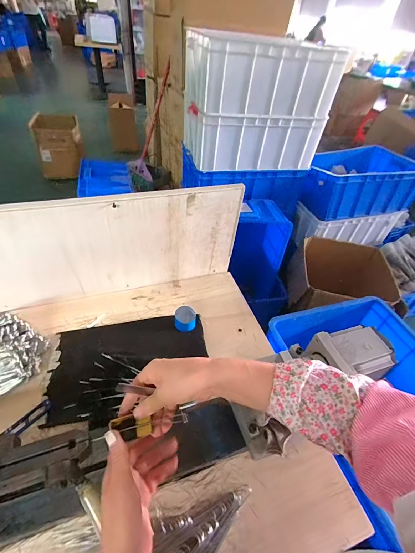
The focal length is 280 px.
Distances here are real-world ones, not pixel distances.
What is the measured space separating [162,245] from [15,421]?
0.443m

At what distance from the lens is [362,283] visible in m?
1.355

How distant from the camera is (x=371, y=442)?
0.284 meters

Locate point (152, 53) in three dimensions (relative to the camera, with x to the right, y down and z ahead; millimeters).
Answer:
(-320, -1286, 1606)

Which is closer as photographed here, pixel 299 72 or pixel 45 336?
pixel 45 336

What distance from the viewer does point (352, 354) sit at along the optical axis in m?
0.436

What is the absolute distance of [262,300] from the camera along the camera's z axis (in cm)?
142.4

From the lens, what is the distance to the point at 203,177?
1.272m

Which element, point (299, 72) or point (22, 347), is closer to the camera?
point (22, 347)

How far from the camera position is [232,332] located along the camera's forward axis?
0.672 meters

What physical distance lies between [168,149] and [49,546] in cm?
189.5

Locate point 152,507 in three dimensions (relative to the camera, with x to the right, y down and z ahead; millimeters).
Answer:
(-84, 348, 419)

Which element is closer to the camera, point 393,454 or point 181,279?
point 393,454

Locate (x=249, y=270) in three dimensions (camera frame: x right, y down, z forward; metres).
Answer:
(0.218, -0.031, 1.444)

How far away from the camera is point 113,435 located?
33.0cm

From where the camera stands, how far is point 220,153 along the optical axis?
122.3cm

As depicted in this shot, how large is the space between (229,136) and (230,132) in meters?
0.019

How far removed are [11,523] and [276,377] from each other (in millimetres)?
395

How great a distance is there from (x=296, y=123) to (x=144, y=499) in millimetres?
1373

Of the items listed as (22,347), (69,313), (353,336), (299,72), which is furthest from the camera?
(299,72)

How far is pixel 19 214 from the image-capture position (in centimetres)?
49.5

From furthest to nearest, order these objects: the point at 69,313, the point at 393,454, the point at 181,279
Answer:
the point at 181,279
the point at 69,313
the point at 393,454

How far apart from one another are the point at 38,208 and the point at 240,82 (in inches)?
36.36
